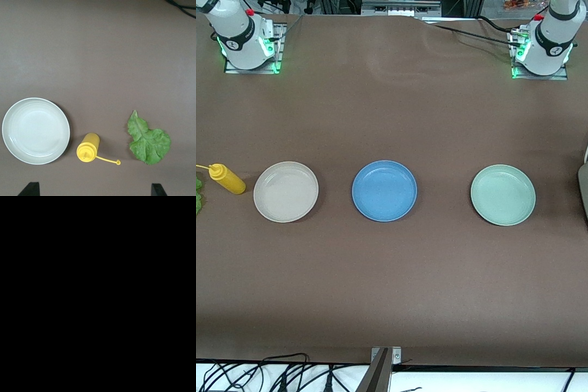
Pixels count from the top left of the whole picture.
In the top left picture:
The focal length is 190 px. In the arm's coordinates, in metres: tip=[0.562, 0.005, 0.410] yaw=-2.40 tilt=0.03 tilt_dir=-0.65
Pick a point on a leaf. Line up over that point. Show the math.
Leaf: at (149, 140)
Where the gripper would land: (105, 127)
Offset right in the picture ≈ 0.129 m
Offset up in the picture ≈ -0.038 m
Picture right, in the arm's axes = (cos(yaw), sin(yaw)) = (cos(-2.40), sin(-2.40)) = (-0.737, -0.675)
Picture up, in the arm's axes = (-sin(yaw), cos(yaw)) = (0.675, -0.737)
Move = offset right · picture right + offset up · picture up = 0.129 · (-0.737, -0.675) + (-0.038) · (0.675, -0.737) = (-0.121, -0.059) m
New position = tip + move = (0.562, 0.005) + (-0.121, -0.059) = (0.441, -0.054) m
Distance to move = √((-0.121)² + (-0.059)²) = 0.135 m
Lined up before the move (within 0.02 m)? 0.135 ≥ 0.02, so no
